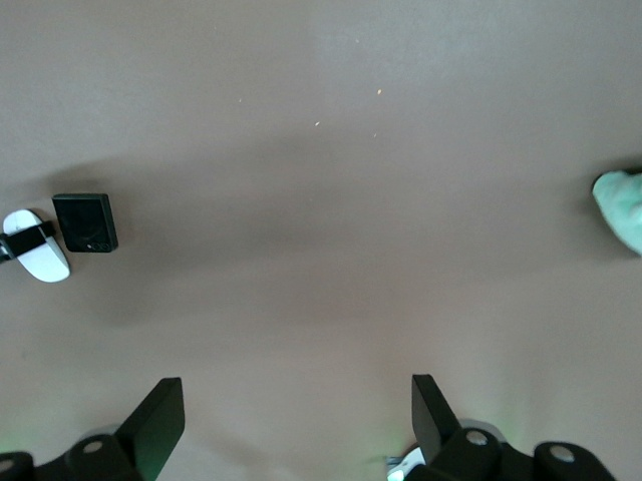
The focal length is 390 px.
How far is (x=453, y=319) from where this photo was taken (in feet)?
1.849

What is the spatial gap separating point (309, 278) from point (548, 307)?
340mm

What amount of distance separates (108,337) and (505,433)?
2.200 feet

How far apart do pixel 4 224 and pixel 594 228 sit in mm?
811

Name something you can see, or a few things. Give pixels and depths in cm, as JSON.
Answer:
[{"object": "mouse", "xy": [41, 263], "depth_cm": 57.1}, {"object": "phone", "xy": [85, 222], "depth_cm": 53.6}]

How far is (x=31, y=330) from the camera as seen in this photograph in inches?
24.97

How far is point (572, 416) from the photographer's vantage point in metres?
0.614

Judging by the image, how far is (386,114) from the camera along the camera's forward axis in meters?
0.465

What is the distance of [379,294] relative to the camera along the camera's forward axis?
1.828 ft

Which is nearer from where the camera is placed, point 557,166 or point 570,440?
point 557,166

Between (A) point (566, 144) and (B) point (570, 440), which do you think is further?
(B) point (570, 440)

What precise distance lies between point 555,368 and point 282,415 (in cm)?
44.1

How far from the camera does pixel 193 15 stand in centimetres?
44.0

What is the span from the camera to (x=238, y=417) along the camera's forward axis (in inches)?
26.39

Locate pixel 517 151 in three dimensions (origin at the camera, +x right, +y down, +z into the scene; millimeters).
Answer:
(235, -110, 469)

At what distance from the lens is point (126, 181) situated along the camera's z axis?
523 millimetres

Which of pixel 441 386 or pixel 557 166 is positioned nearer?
pixel 557 166

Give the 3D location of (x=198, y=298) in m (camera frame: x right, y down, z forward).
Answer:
(-0.189, 0.085, 0.584)
